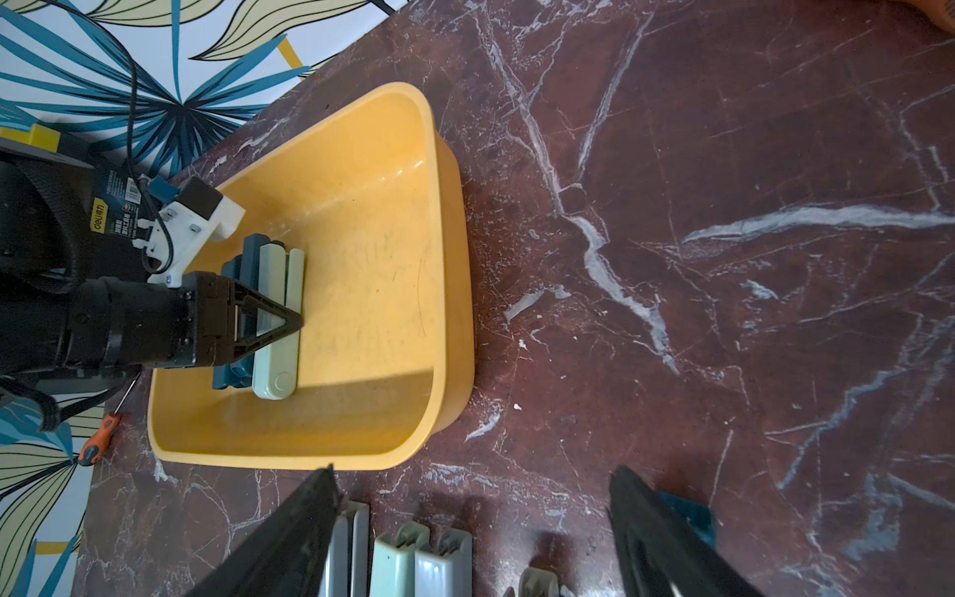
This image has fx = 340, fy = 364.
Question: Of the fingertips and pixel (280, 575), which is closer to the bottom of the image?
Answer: pixel (280, 575)

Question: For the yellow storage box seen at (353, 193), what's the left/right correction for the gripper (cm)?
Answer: left: 12.3

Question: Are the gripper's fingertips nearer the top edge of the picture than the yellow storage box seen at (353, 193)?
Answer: no

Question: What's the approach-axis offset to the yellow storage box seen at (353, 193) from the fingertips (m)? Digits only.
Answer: 0.290

